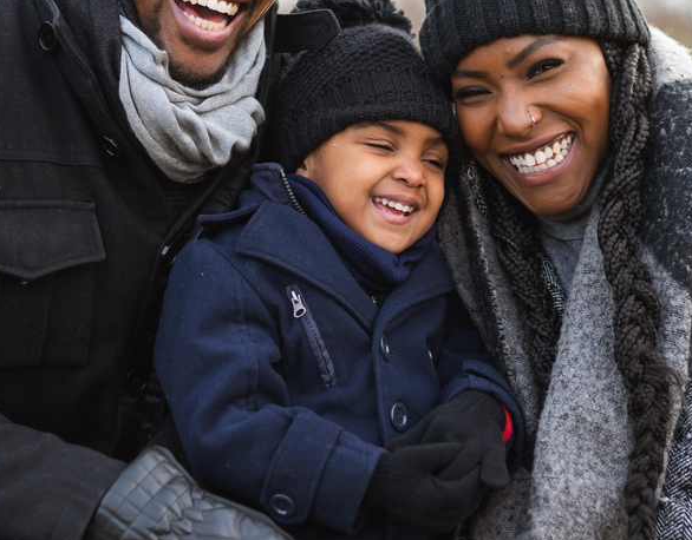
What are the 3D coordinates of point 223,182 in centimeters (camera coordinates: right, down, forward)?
(-31, -22, 221)

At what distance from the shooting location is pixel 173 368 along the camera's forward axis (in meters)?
1.88

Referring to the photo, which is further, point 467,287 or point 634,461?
point 467,287

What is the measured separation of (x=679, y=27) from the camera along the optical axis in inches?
926

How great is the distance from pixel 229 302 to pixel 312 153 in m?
0.57

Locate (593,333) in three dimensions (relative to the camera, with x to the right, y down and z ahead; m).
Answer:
(0.55, 0.14, 2.08)

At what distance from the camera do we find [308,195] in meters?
2.21

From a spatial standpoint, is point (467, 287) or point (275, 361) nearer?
point (275, 361)

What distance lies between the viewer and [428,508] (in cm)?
179

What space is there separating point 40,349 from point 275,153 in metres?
0.85

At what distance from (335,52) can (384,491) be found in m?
1.12

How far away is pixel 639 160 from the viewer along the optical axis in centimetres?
211

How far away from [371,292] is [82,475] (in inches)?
33.8

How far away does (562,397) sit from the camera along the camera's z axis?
2041 mm

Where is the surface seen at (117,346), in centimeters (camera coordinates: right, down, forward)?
(-54, 18, 206)

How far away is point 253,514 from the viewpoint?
5.48 ft

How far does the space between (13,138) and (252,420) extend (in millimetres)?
804

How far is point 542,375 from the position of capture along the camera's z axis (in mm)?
2240

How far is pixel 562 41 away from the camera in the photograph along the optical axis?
2097 millimetres

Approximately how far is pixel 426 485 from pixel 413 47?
1.15 metres
